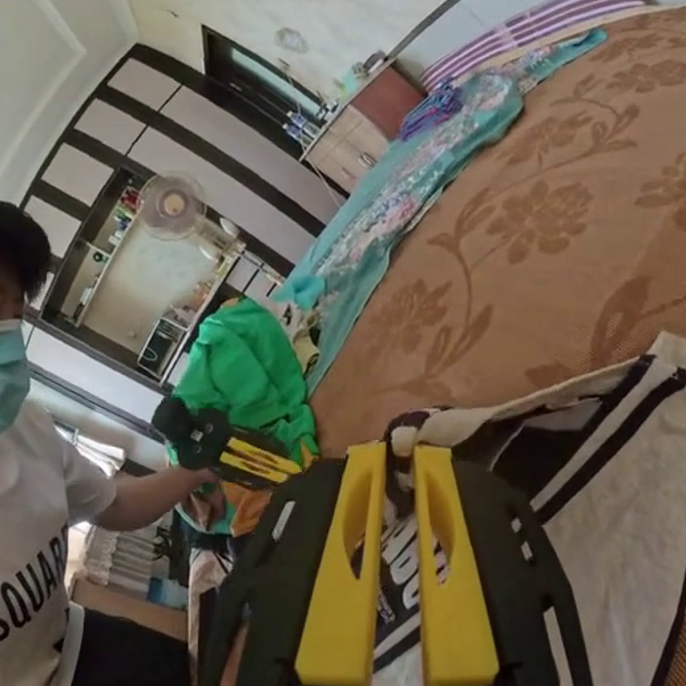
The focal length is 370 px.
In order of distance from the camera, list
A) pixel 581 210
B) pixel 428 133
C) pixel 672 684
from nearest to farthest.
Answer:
pixel 672 684
pixel 581 210
pixel 428 133

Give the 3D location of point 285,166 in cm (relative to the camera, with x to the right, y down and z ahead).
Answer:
(-63.9, -190.7, 392.6)

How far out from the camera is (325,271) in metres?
1.336

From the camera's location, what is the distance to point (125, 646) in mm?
493

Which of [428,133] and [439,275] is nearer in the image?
[439,275]

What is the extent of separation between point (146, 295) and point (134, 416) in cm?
139.3

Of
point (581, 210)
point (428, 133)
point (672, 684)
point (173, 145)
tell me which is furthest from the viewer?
point (173, 145)

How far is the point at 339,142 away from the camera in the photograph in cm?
240.2

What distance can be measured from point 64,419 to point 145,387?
44.67 inches

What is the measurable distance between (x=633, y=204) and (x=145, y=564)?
344.6 cm

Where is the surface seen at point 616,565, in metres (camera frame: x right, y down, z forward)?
(0.181, 0.136, 0.171)

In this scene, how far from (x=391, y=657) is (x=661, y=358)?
35.2 centimetres

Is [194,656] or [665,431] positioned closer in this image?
[665,431]

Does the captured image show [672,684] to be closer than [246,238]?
Yes

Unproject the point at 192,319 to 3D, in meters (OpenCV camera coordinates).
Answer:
(-1.681, -0.319, 4.118)

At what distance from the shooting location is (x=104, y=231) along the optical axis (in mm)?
3925

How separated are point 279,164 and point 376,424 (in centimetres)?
401.0

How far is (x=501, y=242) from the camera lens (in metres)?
0.556

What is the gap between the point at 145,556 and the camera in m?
2.549

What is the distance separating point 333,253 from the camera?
4.671 feet

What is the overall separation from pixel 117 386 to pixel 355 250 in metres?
3.893

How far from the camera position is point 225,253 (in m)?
3.234

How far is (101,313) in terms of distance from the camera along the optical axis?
4079mm
